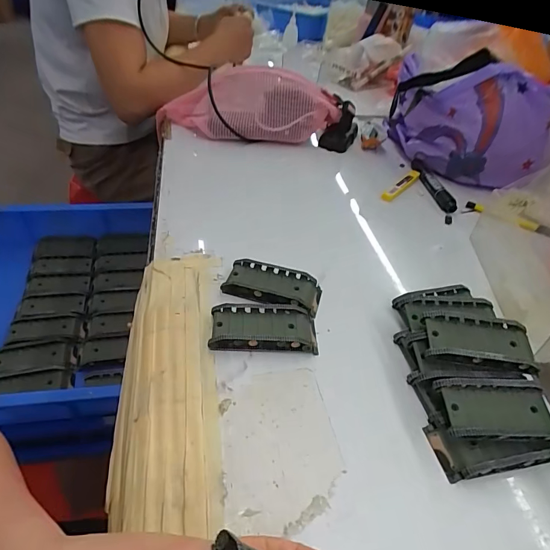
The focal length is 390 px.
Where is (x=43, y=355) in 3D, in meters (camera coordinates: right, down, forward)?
(-0.308, 0.107, 0.498)

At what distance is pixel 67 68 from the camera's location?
2.638 feet

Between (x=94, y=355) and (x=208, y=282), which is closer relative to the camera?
(x=208, y=282)

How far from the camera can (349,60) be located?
0.956 meters

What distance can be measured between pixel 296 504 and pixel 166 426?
10.6 cm

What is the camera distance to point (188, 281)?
0.402m

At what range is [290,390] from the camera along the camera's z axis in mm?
320

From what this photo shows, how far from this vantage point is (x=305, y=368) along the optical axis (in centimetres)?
33.9

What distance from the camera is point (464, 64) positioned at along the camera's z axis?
565 mm

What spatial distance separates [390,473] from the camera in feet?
0.929

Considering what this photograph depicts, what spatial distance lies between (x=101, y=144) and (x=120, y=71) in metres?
0.256

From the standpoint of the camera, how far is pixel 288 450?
283mm

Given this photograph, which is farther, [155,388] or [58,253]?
[58,253]

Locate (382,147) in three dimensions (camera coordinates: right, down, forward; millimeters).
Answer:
(192, -229, 711)

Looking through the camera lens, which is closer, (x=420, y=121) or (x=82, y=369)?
(x=82, y=369)

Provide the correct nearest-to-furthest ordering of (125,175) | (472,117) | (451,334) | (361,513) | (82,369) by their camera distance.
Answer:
(361,513) → (451,334) → (82,369) → (472,117) → (125,175)

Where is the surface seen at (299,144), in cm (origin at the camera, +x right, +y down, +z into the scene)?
(4.1, -22.5, 67.7)

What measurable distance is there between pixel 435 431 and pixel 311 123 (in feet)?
1.760

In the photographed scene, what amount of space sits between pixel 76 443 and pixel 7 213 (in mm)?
387

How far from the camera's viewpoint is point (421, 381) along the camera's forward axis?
1.056ft

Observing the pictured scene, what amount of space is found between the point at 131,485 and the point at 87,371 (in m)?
0.287

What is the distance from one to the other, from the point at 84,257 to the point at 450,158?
61.1 centimetres

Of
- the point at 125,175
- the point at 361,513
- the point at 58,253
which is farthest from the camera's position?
the point at 125,175
